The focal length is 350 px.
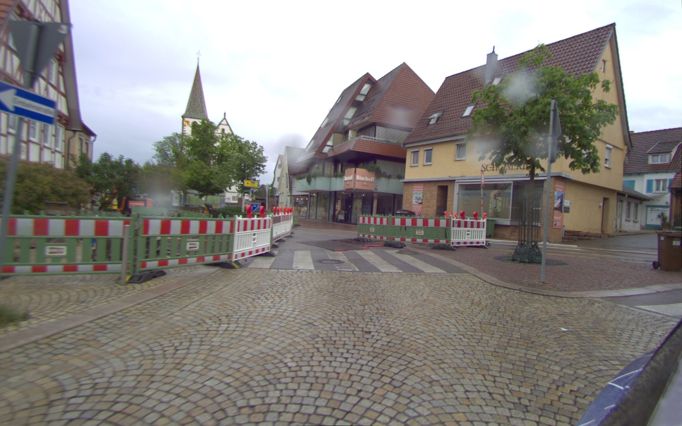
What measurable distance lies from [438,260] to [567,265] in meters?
3.08

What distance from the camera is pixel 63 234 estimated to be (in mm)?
5556

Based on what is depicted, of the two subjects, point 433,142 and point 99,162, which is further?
point 433,142

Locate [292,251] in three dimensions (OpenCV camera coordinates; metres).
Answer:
(-1.33, 1.26, 10.77)

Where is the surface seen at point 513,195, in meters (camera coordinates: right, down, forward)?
(9.86, -0.73, 19.67)

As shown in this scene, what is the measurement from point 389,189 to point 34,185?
2369 cm

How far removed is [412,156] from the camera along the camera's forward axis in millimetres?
26638

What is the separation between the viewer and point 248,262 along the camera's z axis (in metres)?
8.47

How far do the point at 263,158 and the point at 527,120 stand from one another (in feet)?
78.9

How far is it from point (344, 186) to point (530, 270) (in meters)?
22.7

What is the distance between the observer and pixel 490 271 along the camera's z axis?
7.90 meters

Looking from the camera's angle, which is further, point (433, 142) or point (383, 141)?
point (383, 141)

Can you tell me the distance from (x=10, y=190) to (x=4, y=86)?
9.10 meters

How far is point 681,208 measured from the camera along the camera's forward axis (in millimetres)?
33217

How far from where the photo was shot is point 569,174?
709 inches

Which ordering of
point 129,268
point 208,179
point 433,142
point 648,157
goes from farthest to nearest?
point 648,157 → point 208,179 → point 433,142 → point 129,268

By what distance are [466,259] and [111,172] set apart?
15.7 metres

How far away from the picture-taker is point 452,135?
23.3m

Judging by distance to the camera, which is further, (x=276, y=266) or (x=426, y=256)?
(x=426, y=256)

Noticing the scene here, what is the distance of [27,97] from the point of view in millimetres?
3801

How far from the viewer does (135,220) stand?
57.5ft

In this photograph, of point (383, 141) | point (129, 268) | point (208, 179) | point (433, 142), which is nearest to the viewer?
point (129, 268)

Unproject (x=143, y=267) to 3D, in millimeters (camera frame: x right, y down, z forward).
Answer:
(-3254, 949, 5949)
